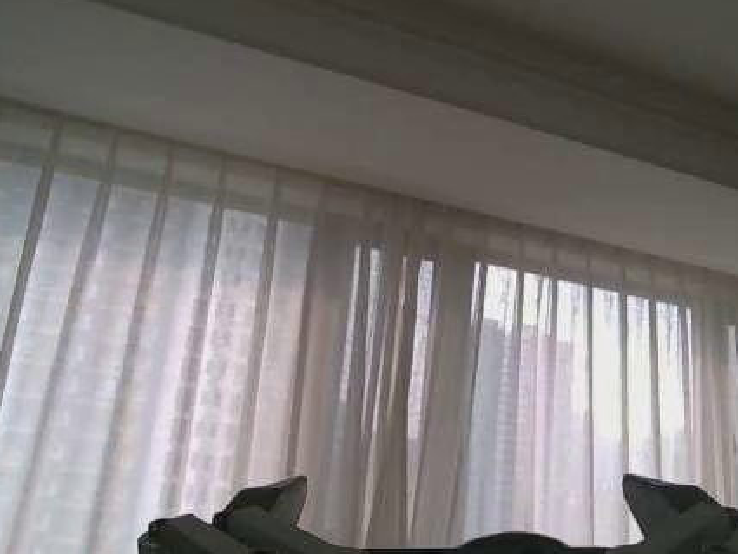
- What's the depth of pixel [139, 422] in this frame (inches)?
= 91.1
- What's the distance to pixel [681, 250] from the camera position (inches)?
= 109.3
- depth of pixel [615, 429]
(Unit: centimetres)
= 282.3
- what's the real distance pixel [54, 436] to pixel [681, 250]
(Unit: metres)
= 2.451
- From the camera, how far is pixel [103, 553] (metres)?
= 2.174
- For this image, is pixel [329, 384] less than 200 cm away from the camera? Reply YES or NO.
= NO
